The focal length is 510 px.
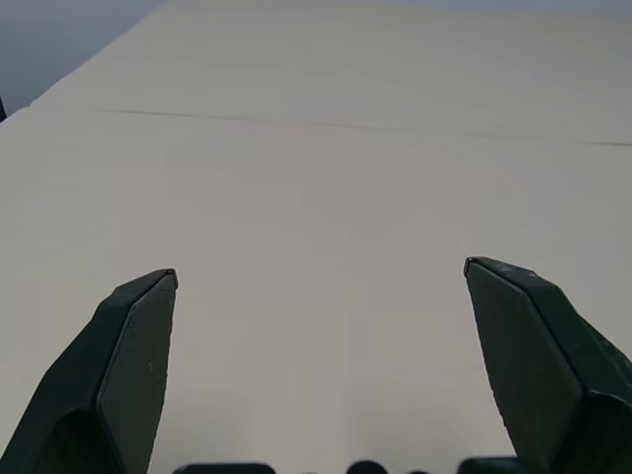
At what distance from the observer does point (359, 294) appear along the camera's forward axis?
24.1cm

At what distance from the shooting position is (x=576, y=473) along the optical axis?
80mm

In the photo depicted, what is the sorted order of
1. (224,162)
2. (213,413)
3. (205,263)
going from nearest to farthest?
(213,413)
(205,263)
(224,162)

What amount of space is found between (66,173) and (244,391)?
204 mm

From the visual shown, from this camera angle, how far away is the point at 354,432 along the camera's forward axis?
176 millimetres

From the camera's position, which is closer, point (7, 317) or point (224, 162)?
point (7, 317)

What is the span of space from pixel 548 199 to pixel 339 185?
140mm

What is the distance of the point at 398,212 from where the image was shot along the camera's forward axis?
12.25 inches

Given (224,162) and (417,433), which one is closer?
(417,433)

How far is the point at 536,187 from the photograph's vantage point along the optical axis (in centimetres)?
36.1

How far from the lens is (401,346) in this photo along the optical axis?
0.21 metres

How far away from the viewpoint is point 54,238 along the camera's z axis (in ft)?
0.82

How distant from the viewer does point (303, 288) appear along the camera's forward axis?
239mm

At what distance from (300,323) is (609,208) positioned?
24.3 centimetres

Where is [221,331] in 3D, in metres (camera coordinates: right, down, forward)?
(-0.040, 0.040, 0.210)

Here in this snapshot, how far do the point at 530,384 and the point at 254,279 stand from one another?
16.5 centimetres

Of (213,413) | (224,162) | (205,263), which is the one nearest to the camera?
(213,413)

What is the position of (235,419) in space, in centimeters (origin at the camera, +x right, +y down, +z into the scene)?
(-2.8, 6.4, 17.4)

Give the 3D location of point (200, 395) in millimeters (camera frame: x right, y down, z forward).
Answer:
(-42, 58, 181)

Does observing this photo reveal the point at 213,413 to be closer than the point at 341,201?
Yes

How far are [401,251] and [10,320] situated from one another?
190 mm

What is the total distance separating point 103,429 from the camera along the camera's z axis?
0.243 feet

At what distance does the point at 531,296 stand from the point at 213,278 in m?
0.17
